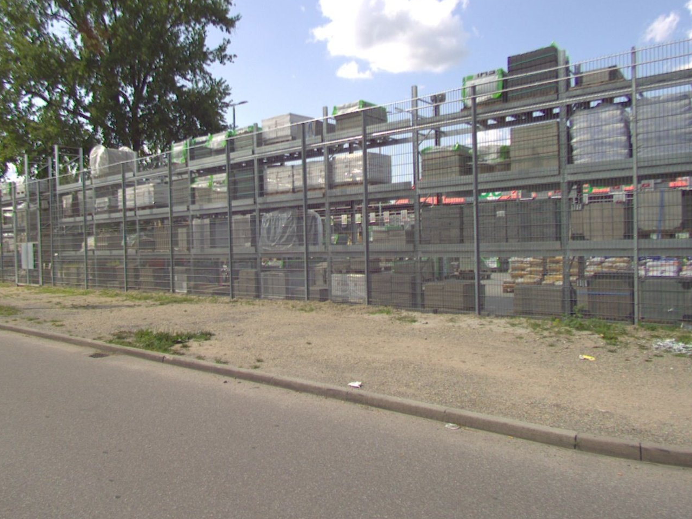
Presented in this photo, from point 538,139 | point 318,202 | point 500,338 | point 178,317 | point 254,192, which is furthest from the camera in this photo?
point 254,192

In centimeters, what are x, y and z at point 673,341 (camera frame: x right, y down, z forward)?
(393, 96, 709)

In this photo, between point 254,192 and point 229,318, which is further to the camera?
point 254,192

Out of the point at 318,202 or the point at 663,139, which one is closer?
the point at 663,139

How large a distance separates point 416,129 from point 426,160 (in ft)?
2.35

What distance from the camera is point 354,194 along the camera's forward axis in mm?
12067

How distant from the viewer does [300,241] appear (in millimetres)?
12348

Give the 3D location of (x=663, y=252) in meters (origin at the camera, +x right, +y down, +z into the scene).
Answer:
(4.82, -0.12, 8.91)

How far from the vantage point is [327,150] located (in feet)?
40.8

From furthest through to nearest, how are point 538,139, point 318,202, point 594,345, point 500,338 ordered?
point 318,202 > point 538,139 > point 500,338 > point 594,345

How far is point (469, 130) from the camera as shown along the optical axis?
989cm

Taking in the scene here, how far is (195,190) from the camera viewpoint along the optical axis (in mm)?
15308

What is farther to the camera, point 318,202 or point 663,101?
point 318,202

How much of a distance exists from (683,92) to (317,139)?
6.84 metres

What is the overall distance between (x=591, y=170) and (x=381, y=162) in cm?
446

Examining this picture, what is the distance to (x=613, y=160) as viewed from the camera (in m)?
9.17

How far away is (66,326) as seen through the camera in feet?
32.1

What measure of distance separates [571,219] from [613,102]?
192cm

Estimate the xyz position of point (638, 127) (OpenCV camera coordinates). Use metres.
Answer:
(4.55, -2.03, 9.05)

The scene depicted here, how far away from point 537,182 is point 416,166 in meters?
2.28

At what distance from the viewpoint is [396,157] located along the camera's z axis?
35.0ft

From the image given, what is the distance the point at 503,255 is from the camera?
10182mm

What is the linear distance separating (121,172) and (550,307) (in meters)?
13.0
